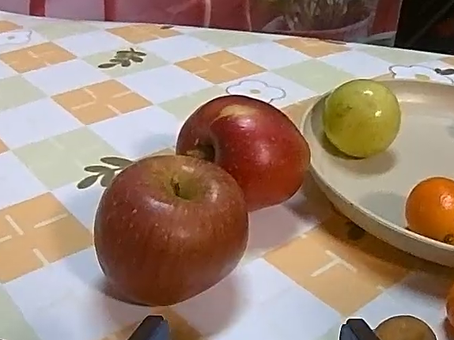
The true width of the green fruit seen at (362, 111) is 5 cm.
Measured point to point, the beige plate seen at (441, 130) and the green fruit seen at (362, 111) are 9 cm apart.
Of the green fruit seen at (362, 111) and the beige plate, the more remote from the camera is the beige plate.
